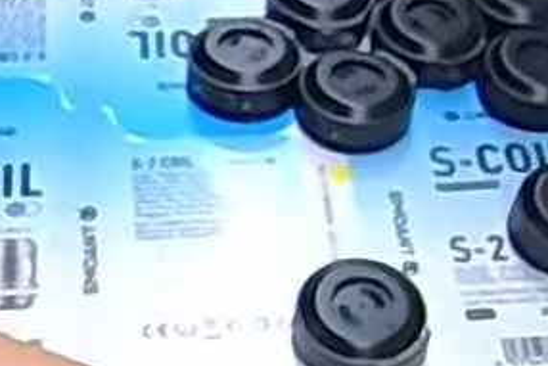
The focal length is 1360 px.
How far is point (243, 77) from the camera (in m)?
0.350
